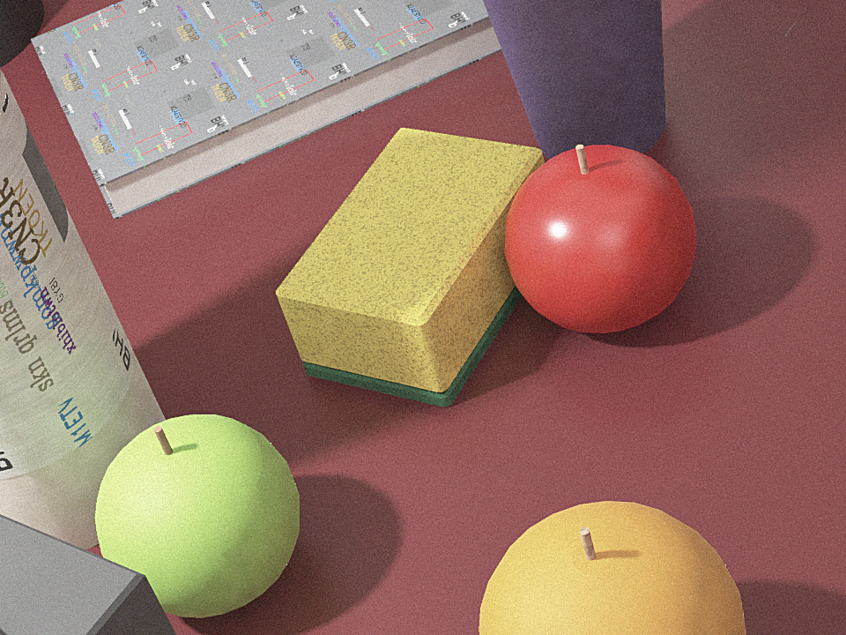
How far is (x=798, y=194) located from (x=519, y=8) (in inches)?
4.62

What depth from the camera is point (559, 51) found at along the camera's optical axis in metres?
0.636

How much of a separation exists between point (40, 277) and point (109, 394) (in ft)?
0.178

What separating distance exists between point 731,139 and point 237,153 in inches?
7.66

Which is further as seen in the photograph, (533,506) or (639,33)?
(639,33)

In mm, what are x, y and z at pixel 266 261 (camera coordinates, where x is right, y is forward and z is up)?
(-58, 683, 21)

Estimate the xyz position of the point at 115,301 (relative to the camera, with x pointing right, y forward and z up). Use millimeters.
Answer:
(-114, 687, 6)

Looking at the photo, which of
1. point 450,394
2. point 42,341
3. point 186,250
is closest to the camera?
point 42,341

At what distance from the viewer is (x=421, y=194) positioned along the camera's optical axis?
625 mm

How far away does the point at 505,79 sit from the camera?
28.81 inches

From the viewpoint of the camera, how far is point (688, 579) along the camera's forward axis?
461 mm

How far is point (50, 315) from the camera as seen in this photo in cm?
54.7

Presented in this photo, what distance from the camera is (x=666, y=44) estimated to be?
2.376 feet

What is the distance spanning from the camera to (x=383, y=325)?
0.590 m

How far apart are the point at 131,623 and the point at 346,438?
197 millimetres

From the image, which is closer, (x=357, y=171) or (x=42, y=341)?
(x=42, y=341)

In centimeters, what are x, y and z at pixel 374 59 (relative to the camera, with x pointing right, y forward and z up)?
(-1.9, 73.1, 10.2)

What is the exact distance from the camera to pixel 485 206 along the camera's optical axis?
2.010 ft

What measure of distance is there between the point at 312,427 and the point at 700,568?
0.185 meters

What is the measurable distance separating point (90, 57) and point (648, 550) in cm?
41.0

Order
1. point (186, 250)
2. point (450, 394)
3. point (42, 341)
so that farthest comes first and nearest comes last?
1. point (186, 250)
2. point (450, 394)
3. point (42, 341)

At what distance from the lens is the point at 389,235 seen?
613mm
